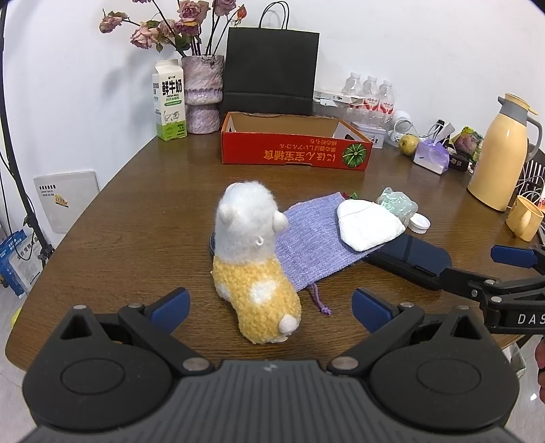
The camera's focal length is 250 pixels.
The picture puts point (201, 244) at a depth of 31.2 centimetres.
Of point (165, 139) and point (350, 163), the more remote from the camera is point (165, 139).
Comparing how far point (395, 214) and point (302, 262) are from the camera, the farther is point (395, 214).
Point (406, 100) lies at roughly 75.3 centimetres from the camera.
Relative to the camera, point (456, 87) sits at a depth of 69.9 centimetres.
